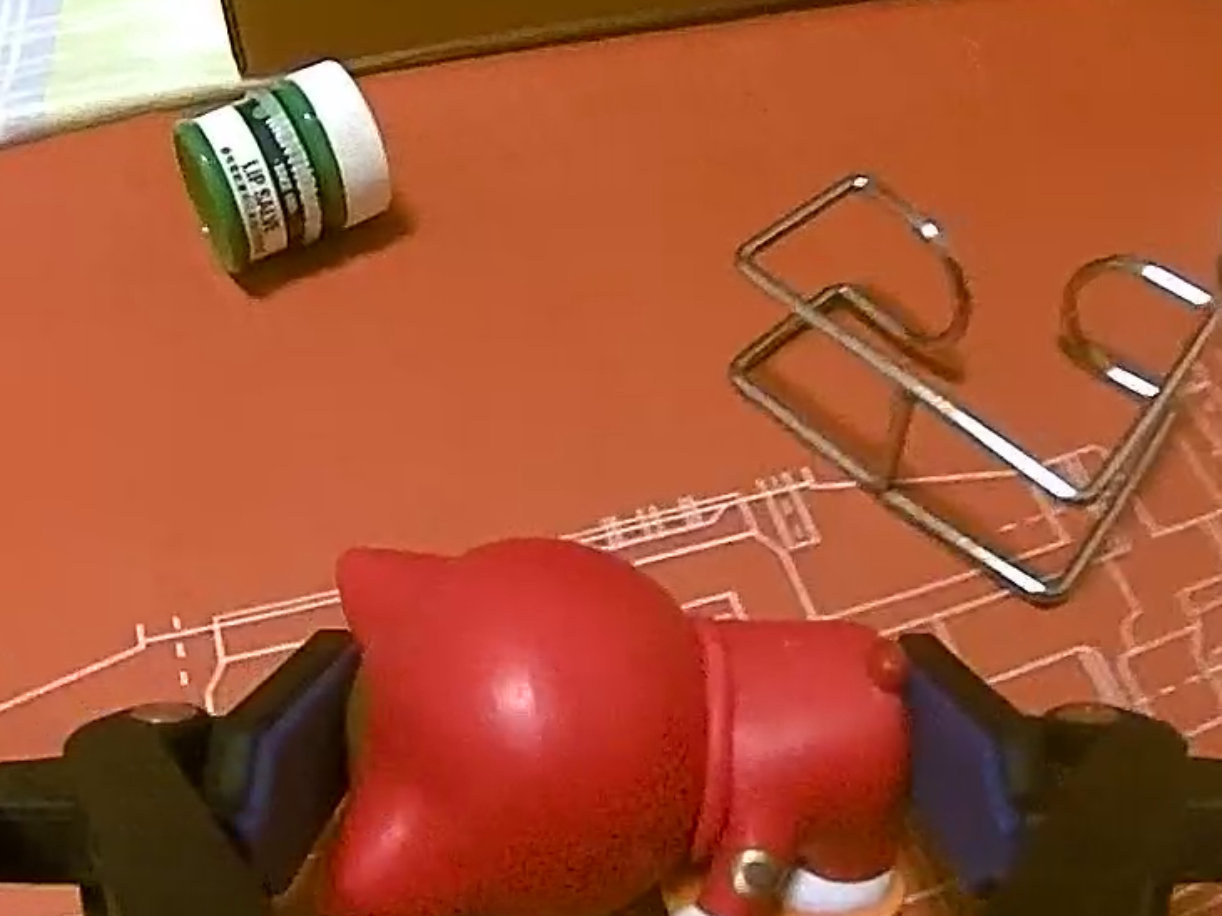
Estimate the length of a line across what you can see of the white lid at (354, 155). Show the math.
Real span ~ 3.0 cm
Edge pixels: (316, 64), (379, 213)
Span in pixels = sqrt((379 - 316)**2 + (213 - 64)**2) = 162 px
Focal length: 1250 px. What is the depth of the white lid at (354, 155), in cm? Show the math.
Distance from the camera = focal length * real span / span in pixels = 1250 * 3.0 / 162 = 23.1 cm
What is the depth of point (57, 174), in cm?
24.3
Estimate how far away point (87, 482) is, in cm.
19.4
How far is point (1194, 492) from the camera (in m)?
0.198
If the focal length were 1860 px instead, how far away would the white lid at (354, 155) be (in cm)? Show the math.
Distance from the camera = focal length * real span / span in pixels = 1860 * 3.0 / 162 = 34.4 cm
